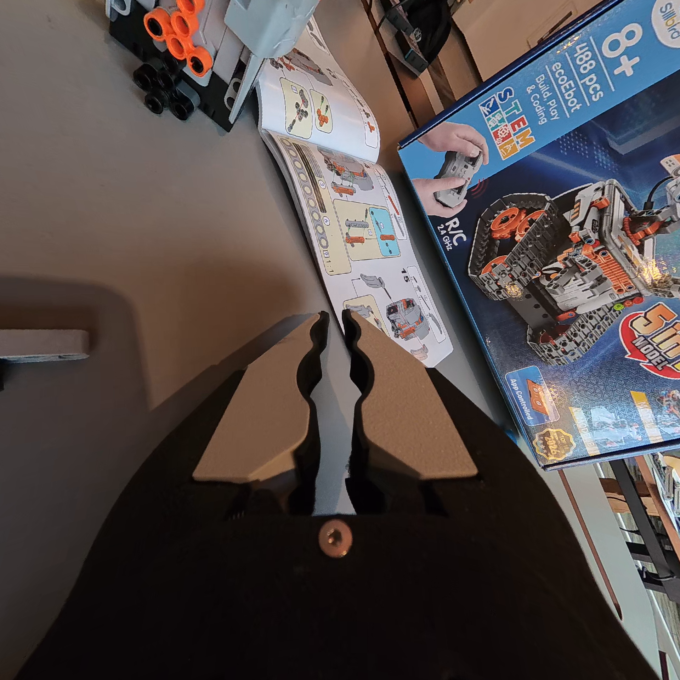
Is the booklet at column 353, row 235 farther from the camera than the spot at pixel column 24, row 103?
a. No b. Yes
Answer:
b.
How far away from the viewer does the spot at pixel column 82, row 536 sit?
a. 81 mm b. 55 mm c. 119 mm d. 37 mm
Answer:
a.
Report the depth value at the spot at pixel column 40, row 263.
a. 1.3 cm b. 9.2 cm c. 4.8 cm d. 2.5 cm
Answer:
b.
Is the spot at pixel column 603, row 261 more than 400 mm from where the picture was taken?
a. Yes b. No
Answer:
b.
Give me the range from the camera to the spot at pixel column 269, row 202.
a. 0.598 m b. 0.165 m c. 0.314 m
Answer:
b.
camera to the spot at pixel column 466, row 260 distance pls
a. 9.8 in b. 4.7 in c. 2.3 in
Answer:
a.
